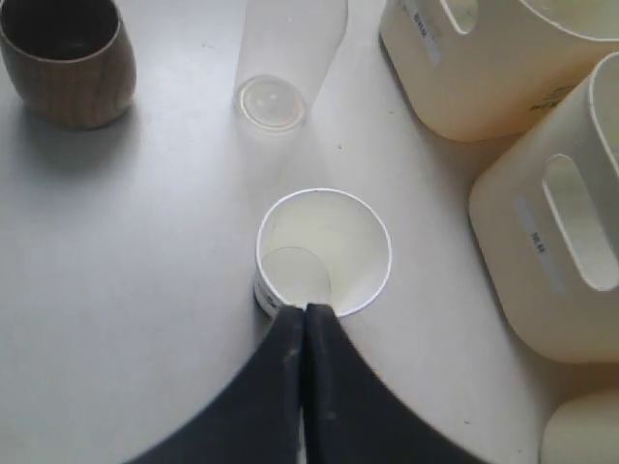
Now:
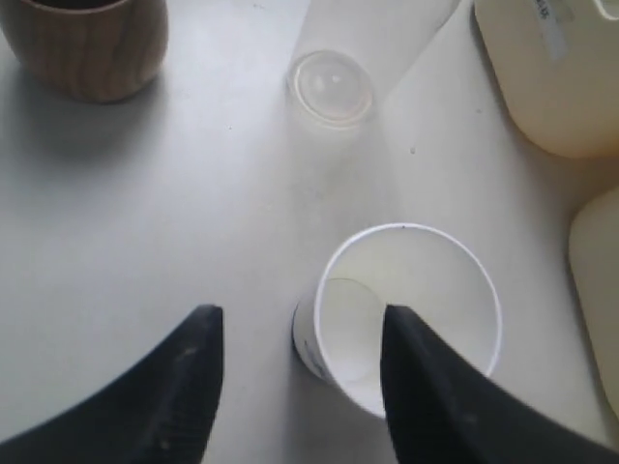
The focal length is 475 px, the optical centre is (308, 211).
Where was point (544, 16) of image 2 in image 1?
[424, 35]
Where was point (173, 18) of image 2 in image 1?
[139, 61]
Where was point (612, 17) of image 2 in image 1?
[464, 32]
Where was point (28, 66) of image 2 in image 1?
[32, 105]
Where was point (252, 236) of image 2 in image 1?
[216, 221]
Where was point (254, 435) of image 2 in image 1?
[229, 367]
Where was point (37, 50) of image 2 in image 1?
[39, 92]
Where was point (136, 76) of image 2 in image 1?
[115, 106]
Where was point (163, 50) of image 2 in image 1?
[134, 85]
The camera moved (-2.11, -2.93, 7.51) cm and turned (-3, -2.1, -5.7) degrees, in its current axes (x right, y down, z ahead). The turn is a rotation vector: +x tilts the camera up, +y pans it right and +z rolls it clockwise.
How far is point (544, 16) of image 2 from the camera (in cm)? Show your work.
Same point in image 1: (424, 35)
Lens distortion: small
With the camera's turn undone = (424, 35) rotated by (3, 2.1, 5.7) degrees = (464, 18)
Disparity in x = 464 − 544 = -80 px
Pixels from centre = 464 − 308 = 156 px
Depth = (focal length × move right − pixels from centre × move ahead) ÷ disparity = (475 × (-2.11) − 156 × 7.51) ÷ (-80) = (-1002.25 − 1171.56) ÷ (-80) = -2173.81 ÷ (-80) = 27.2 cm
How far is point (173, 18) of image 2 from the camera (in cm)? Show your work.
Same point in image 1: (139, 61)
Lens distortion: small
With the camera's turn undone = (139, 61) rotated by (3, 2.1, 5.7) degrees = (172, 20)
Disparity in y = 20 − 18 = 2 px, too small to triangulate
Estimated depth ≈ 28.9 cm
